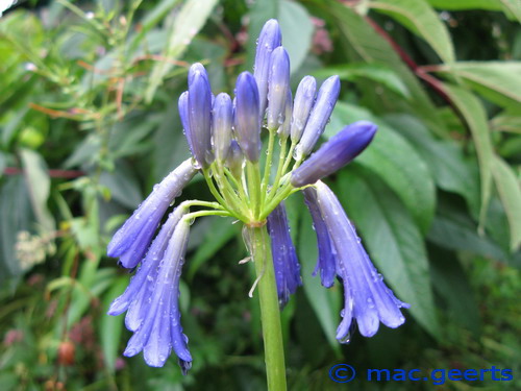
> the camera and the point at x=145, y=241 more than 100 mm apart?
Yes
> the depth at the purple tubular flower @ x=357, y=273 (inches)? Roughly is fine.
9 in
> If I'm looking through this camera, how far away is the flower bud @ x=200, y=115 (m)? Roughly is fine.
0.21 m
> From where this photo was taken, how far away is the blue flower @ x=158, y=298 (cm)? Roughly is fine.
22 cm
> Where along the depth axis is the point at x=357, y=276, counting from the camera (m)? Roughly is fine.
0.22 m
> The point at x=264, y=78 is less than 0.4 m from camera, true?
Yes
